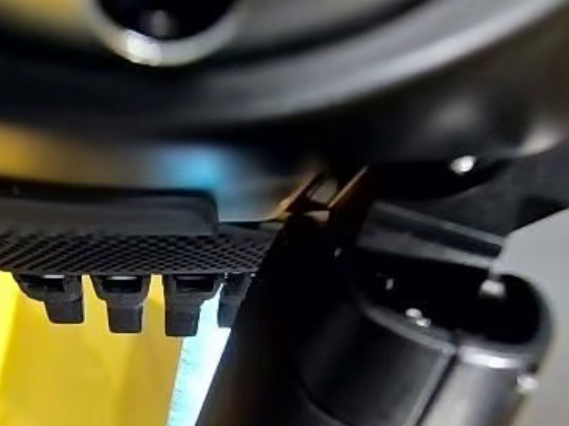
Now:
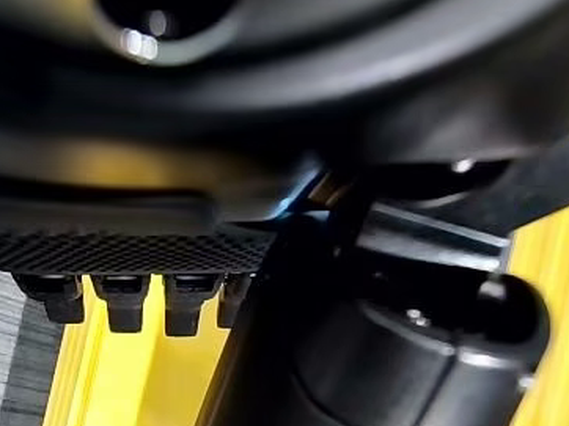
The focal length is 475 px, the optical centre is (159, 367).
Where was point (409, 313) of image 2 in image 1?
on the gripper
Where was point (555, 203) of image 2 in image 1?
on the gripper
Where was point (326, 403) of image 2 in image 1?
on the gripper
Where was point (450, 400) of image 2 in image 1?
on the gripper
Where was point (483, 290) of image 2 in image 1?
on the gripper
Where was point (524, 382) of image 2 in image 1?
on the gripper
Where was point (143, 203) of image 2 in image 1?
on the gripper
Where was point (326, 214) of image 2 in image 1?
on the gripper
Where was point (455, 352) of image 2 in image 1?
on the gripper
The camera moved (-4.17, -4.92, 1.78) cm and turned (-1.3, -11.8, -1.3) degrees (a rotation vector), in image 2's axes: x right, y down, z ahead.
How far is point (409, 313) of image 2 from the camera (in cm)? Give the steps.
Same point in image 1: it moves with the camera, so can't triangulate
Depth by eye ≈ 6.0 cm
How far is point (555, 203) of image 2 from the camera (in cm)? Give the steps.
Same point in image 1: it moves with the camera, so can't triangulate
Depth by eye ≈ 6.3 cm
